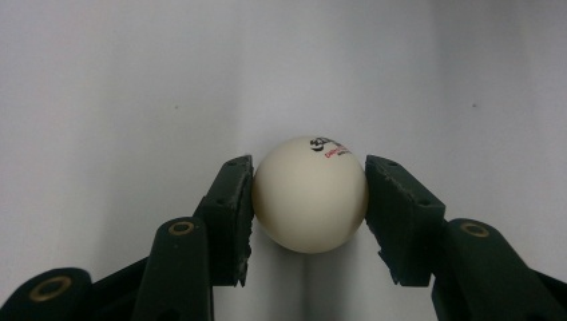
If I'm looking through this camera, how far away is the ball at [309, 194]? [centimetres] Digits only.
7.2
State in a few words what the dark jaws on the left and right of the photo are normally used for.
gripping and holding objects
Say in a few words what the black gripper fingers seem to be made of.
black plastic
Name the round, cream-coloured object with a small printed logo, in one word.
ball
